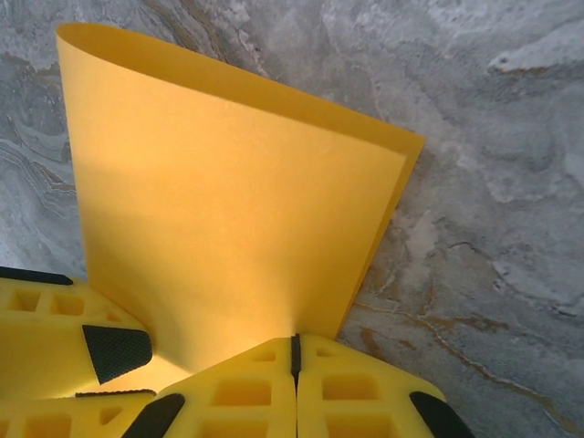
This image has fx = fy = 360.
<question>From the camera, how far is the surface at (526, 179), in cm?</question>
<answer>6.1</answer>
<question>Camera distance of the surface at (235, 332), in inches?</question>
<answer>4.1</answer>
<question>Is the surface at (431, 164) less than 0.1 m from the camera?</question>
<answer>yes</answer>
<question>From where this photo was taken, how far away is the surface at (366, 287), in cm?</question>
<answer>8.1</answer>
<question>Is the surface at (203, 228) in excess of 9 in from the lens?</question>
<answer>no</answer>
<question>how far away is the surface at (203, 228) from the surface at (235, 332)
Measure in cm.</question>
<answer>3.3</answer>
